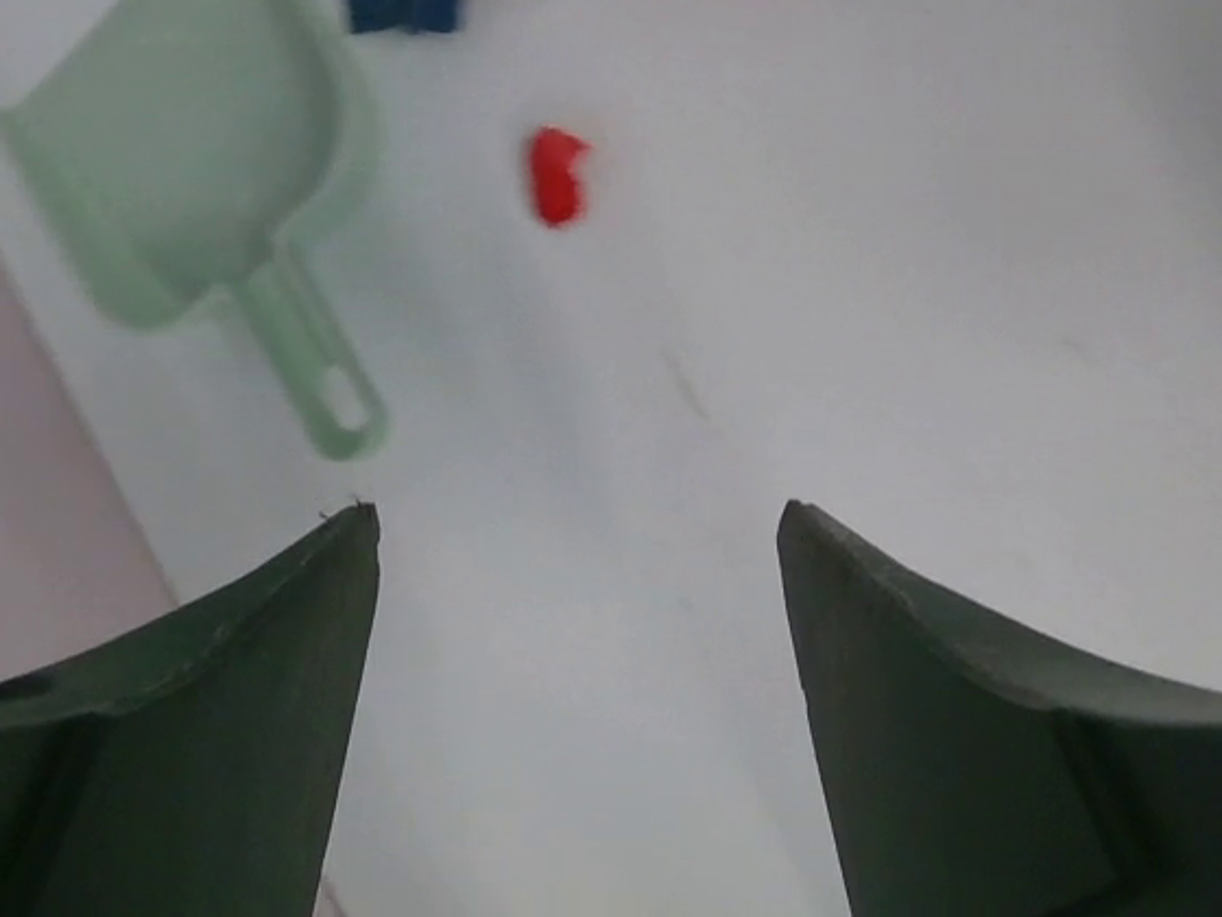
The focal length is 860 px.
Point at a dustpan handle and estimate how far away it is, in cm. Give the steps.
Pixel: (308, 350)
Opposite edges: (262, 265), (364, 453)
Apparent size = √((364 - 262)² + (453 - 265)²) = 214 px
True size ≈ 8.2 cm
Distance from the camera = focal length × true size / apparent size = 860 × 8.2 / 214 = 33.0 cm
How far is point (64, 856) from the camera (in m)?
0.06
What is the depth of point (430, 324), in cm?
31.3
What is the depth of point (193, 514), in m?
0.36
